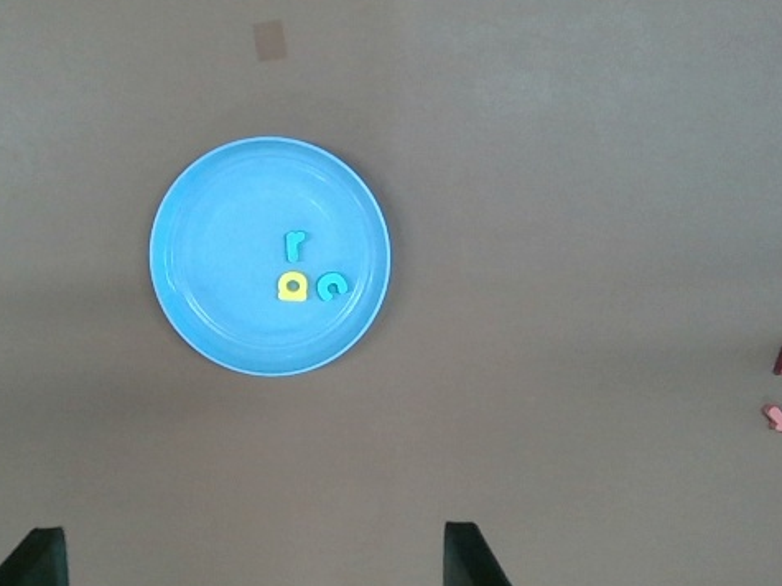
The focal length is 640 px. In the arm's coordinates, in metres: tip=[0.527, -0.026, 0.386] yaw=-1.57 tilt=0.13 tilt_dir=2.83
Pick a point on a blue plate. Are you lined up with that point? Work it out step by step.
Blue plate: at (214, 249)
Spot straight below the gripper: (306, 274)
Gap right in the picture: about -0.076 m
Gap up in the picture: about 0.023 m
Picture right, in the arm's axes = (cos(yaw), sin(yaw)) = (cos(-1.57), sin(-1.57)) = (0.001, -1.000)
Picture up, in the arm's axes = (-sin(yaw), cos(yaw)) = (1.000, 0.001)
Move = gap right * picture right + gap up * picture up = -0.076 * (0.001, -1.000) + 0.023 * (1.000, 0.001) = (0.023, 0.076) m
Goal = tip + move = (0.527, -0.026) + (0.023, 0.076) = (0.550, 0.050) m
Length of the move = sqrt(0.023^2 + 0.076^2) = 0.079 m
Lined up (within 0.02 m)? 0.079 >= 0.02, so no
